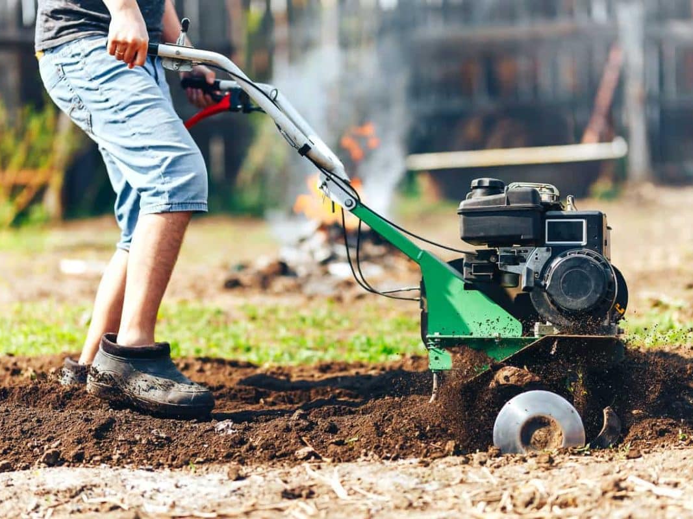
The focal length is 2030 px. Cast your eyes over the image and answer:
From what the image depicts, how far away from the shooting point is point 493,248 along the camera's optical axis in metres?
6.52

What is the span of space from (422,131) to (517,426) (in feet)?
69.5

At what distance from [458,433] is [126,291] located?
50.4 inches

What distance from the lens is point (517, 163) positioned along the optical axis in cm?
2593

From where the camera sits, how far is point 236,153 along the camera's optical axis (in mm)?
26548

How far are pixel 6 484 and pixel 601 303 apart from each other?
185 cm

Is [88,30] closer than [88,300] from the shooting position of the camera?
Yes

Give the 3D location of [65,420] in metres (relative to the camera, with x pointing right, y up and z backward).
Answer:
(-0.92, -0.53, -6.65)

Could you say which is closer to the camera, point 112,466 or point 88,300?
point 112,466

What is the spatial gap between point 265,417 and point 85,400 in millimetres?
727

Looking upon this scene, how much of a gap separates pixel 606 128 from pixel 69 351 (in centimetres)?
1802

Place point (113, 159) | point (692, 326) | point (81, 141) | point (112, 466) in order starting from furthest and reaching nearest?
point (81, 141)
point (692, 326)
point (113, 159)
point (112, 466)

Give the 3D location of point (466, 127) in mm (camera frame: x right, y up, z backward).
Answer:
(1590, 1749, -26894)

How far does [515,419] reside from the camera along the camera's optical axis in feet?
19.8

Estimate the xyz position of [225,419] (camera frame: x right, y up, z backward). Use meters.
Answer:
(-0.41, -0.55, -6.94)

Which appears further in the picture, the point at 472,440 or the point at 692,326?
the point at 692,326

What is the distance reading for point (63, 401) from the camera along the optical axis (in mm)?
7374

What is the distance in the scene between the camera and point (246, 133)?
26.4 meters

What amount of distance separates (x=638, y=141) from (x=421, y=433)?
20673mm

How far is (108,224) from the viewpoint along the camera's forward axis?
22.9m

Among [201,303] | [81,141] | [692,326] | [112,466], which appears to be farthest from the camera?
[81,141]

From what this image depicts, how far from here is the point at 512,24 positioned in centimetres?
2780

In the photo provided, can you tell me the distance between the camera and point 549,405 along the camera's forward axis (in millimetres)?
5992
